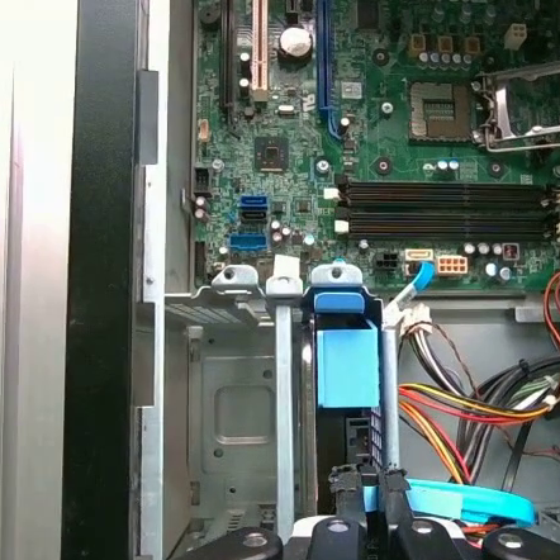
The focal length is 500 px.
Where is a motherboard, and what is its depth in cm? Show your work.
Position in the image: (342, 108)
Opposite edges: (195, 146), (559, 146)
Apparent size = 559 - 195 = 364 px
Physical size ≈ 23.6 cm
Depth = focal length · physical size / apparent size = 500 · 23.6 / 364 = 32.4 cm
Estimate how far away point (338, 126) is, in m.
0.326
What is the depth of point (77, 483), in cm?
14.5
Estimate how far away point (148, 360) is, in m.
0.156
